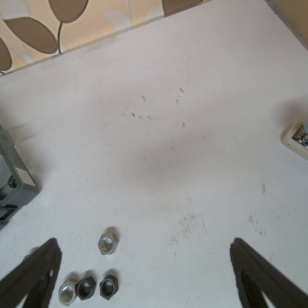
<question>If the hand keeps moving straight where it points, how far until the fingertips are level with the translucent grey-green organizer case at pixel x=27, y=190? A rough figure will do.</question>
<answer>approximately 0.15 metres</answer>
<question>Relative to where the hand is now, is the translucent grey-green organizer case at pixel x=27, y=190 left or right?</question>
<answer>left</answer>
